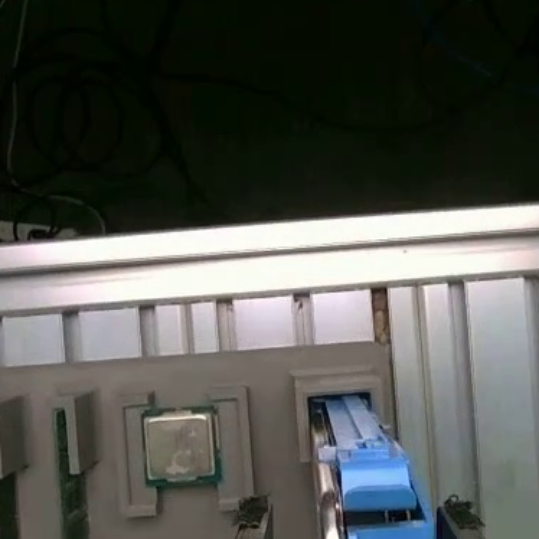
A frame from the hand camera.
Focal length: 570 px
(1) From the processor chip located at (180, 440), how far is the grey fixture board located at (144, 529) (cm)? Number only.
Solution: 5.3
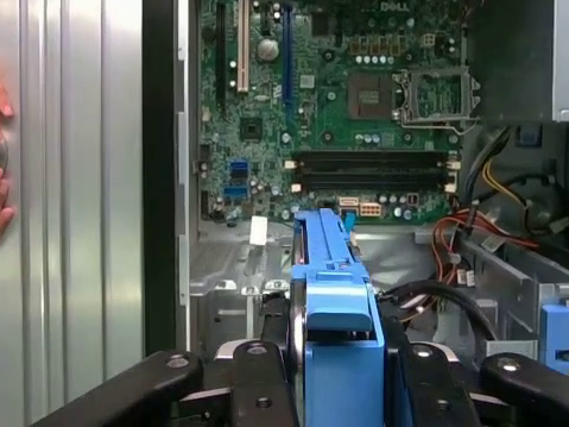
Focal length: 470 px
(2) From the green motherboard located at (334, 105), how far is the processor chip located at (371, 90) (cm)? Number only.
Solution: 3.6
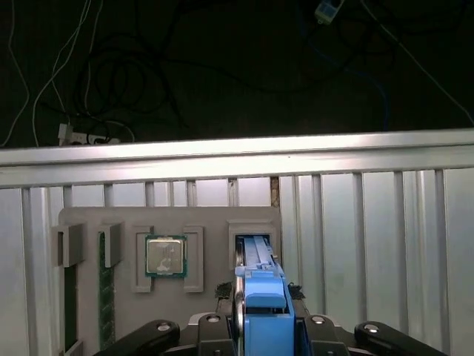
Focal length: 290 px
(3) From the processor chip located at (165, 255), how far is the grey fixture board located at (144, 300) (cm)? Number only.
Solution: 5.0
